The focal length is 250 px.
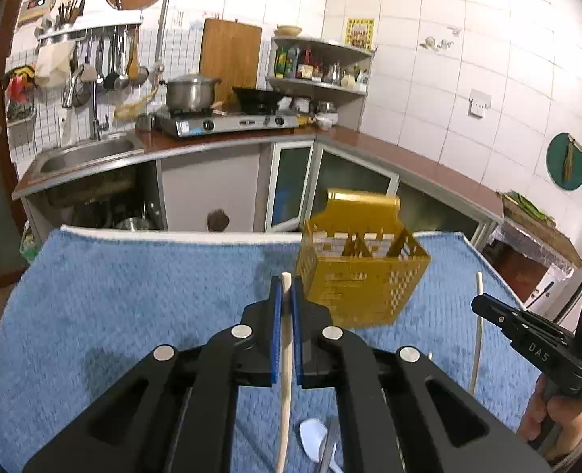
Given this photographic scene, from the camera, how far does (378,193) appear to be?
1.211m

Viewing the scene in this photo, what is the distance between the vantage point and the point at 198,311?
1.014 ft

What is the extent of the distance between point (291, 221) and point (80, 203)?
1.251 metres

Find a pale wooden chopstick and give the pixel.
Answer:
[284,373]

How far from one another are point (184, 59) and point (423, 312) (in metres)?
1.589

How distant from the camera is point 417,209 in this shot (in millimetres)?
1112

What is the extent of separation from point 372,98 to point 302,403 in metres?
1.877

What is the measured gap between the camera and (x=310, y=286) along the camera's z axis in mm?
267

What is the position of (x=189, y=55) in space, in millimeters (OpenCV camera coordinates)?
(-592, -1044, 1076)

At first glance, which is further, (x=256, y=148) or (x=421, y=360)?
(x=256, y=148)

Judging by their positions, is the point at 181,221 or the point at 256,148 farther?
the point at 256,148

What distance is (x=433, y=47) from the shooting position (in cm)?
107.2

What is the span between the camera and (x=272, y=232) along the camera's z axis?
155.0 cm

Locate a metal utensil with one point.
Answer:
[328,455]

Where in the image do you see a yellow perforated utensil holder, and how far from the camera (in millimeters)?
[361,271], 260 millimeters

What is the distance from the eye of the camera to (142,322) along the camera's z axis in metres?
0.270

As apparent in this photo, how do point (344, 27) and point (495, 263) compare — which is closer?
point (495, 263)

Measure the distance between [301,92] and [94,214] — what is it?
1.652 metres

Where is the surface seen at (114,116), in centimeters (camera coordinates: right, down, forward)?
(-91.4, -60.9, 93.9)

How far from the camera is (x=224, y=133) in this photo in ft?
3.423

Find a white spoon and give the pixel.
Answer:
(313, 441)
